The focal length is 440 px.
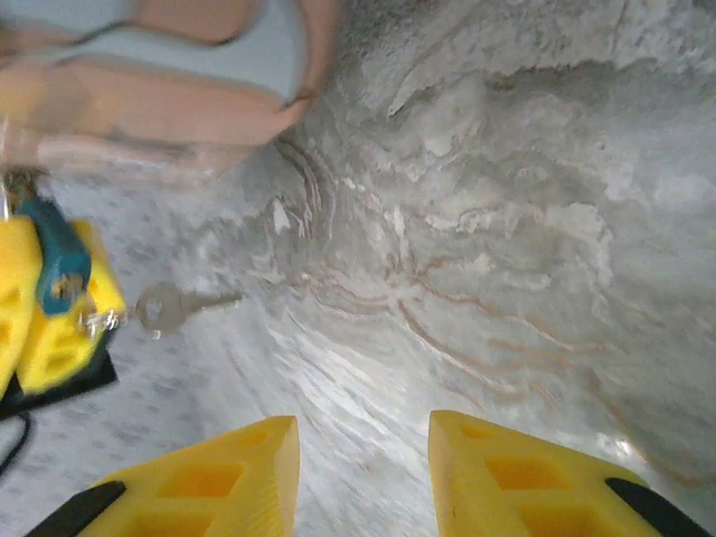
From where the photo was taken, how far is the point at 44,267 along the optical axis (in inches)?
4.41

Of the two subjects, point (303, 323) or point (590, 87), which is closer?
point (590, 87)

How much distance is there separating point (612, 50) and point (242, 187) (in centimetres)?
23.4

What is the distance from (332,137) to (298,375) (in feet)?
0.457

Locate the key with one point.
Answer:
(168, 308)

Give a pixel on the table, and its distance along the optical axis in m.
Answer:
[503, 224], 0.102 m

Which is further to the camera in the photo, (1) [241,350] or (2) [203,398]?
(2) [203,398]

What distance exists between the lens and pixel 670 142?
6.9 centimetres

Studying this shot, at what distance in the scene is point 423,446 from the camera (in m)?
0.149

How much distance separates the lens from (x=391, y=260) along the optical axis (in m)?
0.146

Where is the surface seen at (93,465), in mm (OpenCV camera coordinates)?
(-406, 301, 658)

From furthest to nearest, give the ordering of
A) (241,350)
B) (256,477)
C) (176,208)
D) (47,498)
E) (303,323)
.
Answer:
1. (47,498)
2. (176,208)
3. (241,350)
4. (303,323)
5. (256,477)

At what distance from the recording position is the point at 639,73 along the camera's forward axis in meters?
0.071

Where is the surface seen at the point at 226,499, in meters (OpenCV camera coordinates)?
(-0.019, 0.032, 0.061)

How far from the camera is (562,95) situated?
8.3cm

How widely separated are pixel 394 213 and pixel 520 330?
0.056 meters

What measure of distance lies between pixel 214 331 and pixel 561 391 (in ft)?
1.329

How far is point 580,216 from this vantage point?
0.278ft

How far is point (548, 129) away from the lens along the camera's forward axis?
8.7cm

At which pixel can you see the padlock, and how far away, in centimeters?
(62, 263), 11.2 centimeters
